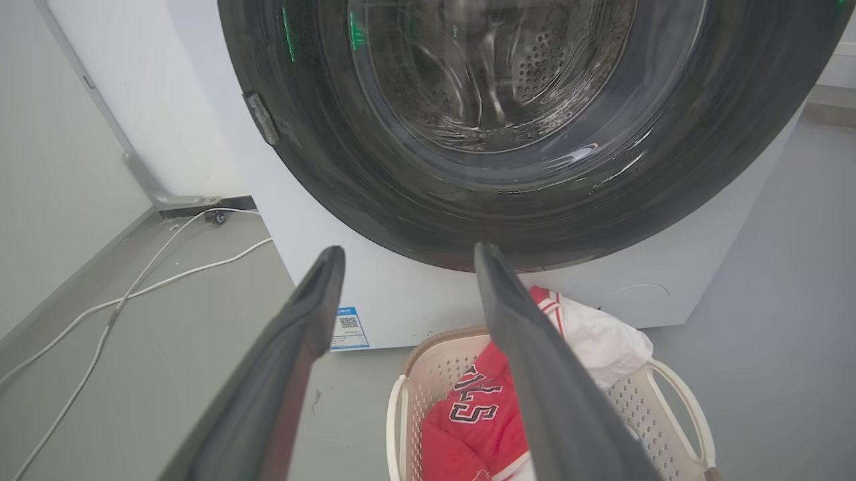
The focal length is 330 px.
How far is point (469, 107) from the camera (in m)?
0.374
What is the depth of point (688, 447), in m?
0.306
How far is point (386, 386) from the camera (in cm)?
54.4
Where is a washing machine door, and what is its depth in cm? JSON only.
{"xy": [536, 200], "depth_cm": 35.3}
